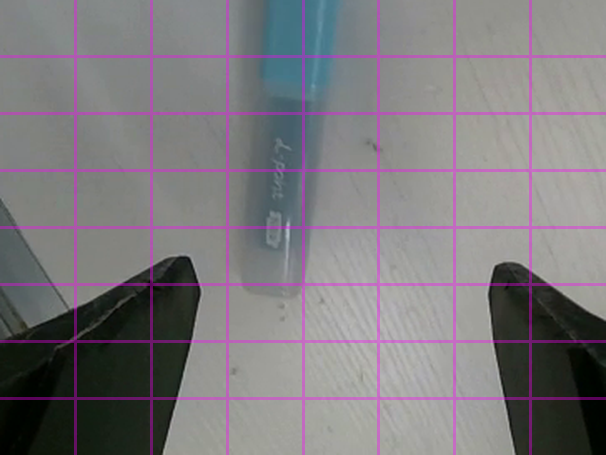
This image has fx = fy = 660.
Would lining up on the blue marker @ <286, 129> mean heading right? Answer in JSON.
{"answer": false}
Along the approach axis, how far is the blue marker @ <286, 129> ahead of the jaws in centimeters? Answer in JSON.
{"answer_cm": 7.4}
